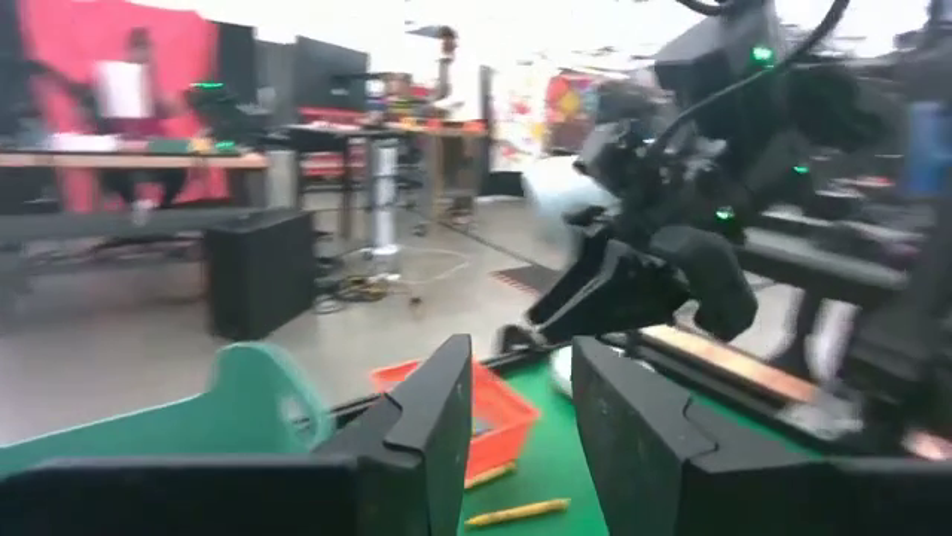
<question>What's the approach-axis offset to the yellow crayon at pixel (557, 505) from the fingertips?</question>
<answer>23.6 centimeters.</answer>
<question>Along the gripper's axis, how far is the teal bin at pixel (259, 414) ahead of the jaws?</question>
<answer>26.1 centimeters.</answer>
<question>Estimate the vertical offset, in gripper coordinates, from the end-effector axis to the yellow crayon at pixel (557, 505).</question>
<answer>Down 28.6 centimeters.</answer>
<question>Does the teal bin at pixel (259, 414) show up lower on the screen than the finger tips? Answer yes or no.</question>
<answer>Yes.</answer>
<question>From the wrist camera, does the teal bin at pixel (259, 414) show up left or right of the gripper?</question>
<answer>Left.</answer>
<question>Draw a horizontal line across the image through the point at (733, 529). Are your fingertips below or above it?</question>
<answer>Above.</answer>
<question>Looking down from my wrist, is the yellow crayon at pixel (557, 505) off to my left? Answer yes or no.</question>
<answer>No.</answer>
